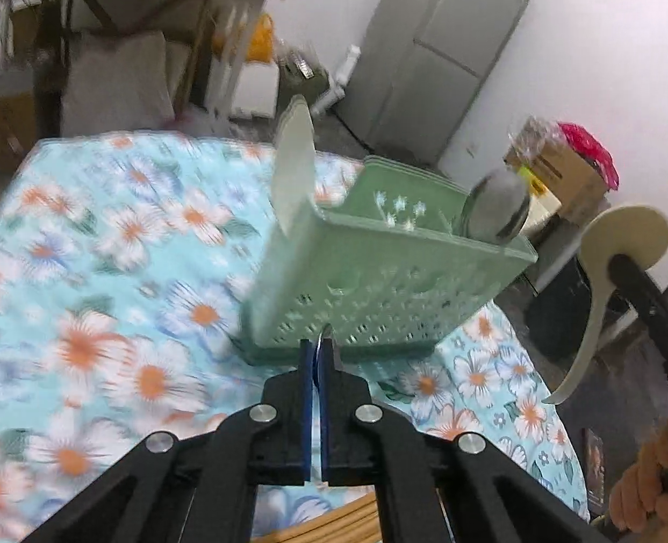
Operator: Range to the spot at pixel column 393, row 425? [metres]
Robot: 0.07 m
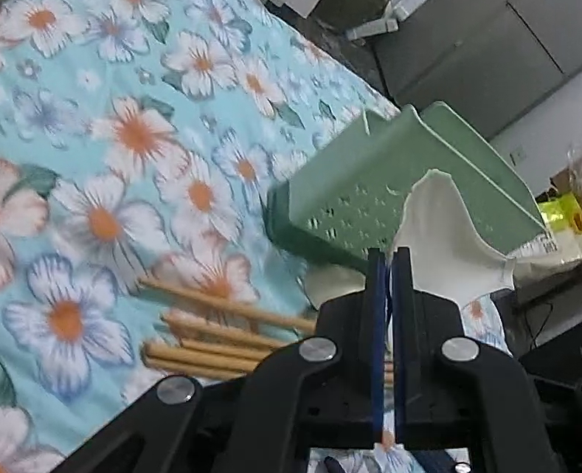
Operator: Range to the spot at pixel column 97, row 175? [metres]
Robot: 0.23 m
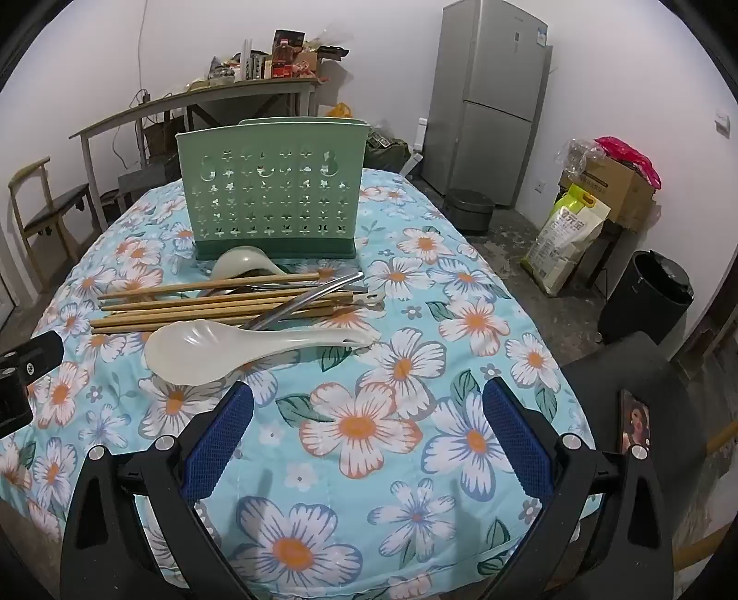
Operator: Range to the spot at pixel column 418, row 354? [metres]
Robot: 0.21 m
